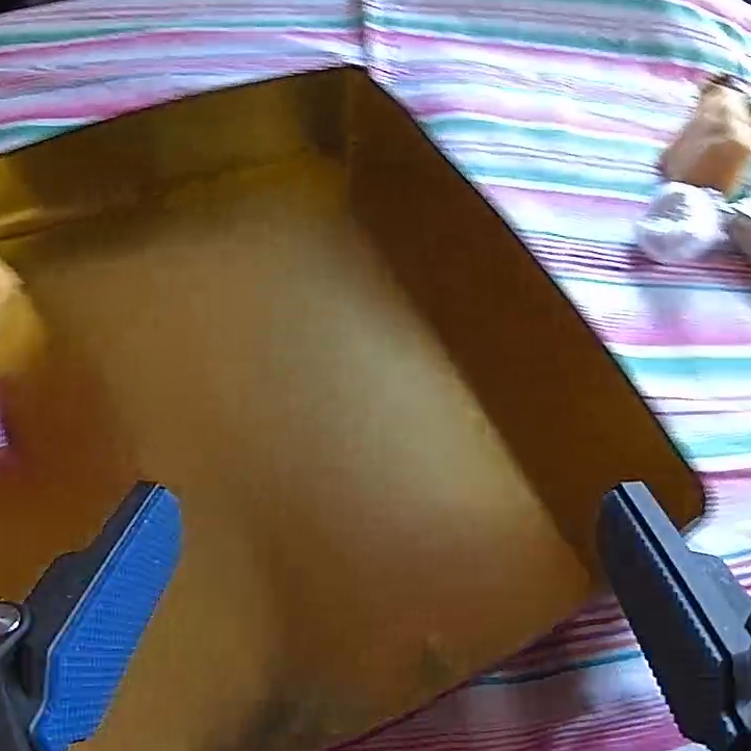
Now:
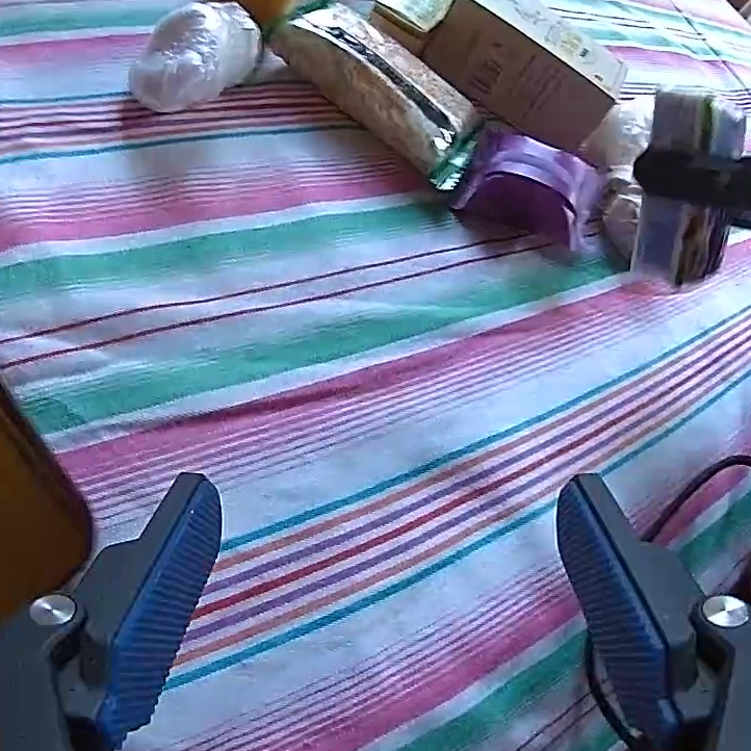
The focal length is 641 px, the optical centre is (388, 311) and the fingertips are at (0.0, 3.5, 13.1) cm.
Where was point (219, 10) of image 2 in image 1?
[693, 192]
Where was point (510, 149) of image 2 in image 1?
out of view
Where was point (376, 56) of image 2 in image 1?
out of view
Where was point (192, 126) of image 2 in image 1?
[676, 276]
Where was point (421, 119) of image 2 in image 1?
out of view
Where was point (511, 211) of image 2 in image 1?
out of view
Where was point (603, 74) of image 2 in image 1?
out of view
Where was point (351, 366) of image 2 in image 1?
out of view
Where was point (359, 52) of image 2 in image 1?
out of view
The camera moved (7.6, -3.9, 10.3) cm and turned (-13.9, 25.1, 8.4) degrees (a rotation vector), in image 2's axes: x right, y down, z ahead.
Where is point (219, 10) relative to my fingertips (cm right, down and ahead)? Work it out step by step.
In image 1: (693, 192)
Lens distortion: too large to triangulate
Estimated depth ≈ 23.0 cm
Right of the camera ≈ -6.7 cm
Down from the camera ≈ -12.0 cm
From the fingertips = (right, down, depth) - fingertips = (-6.7, -12.0, 23.0) - (0.0, 3.5, 13.1) = (-6.7, -15.5, 9.9) cm
Would the fingertips close on that exact spot? no
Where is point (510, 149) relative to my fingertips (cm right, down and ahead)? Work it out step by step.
In image 1: out of view, so can't triangulate
Estimated depth ≈ 27.3 cm
Right of the camera ≈ 5.4 cm
Down from the camera ≈ -7.1 cm
From the fingertips = (right, down, depth) - fingertips = (5.4, -7.1, 27.3) - (0.0, 3.5, 13.1) = (5.4, -10.6, 14.2) cm
Would the fingertips close on that exact spot? no
